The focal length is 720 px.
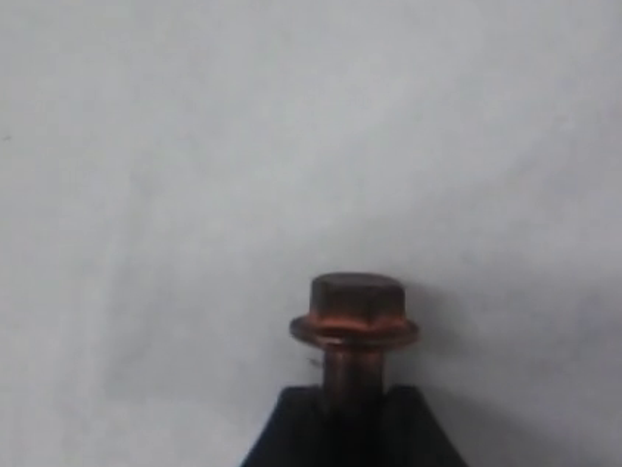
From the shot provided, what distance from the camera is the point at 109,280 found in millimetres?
121

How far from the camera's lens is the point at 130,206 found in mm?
120

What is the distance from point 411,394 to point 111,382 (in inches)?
2.06

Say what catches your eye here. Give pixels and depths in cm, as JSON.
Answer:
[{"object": "copper-coloured bolt", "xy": [354, 311], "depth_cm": 9.9}]

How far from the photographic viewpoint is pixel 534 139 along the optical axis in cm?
11.1

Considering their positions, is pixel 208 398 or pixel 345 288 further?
pixel 208 398

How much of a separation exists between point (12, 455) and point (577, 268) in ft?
0.326

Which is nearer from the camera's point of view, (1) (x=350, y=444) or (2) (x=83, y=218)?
(1) (x=350, y=444)

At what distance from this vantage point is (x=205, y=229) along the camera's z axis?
0.119m

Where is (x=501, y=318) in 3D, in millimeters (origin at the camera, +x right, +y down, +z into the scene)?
(31, 14, 114)

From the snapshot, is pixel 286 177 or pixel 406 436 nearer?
pixel 406 436

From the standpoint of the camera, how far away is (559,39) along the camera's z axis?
0.357 ft

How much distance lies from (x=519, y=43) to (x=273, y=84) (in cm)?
3.9

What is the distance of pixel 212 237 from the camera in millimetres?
119

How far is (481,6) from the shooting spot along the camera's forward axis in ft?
0.361

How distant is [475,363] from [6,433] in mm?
80

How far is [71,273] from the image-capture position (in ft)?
0.401

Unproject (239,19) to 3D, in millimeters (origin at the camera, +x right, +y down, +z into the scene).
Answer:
(-11, -34, 115)
